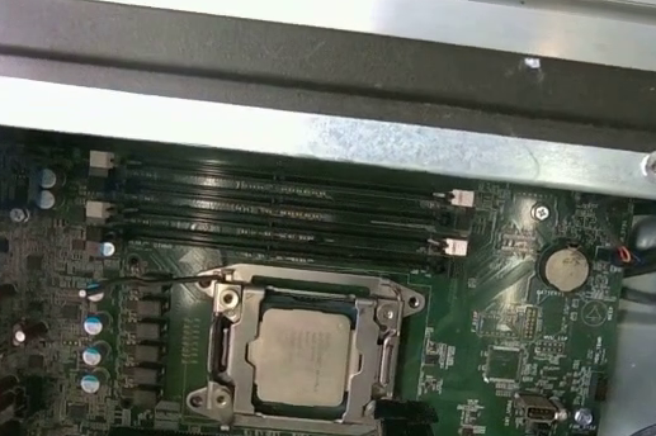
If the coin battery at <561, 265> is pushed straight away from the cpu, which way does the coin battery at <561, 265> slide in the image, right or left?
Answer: right
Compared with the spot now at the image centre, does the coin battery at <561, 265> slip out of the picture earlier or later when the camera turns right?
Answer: later
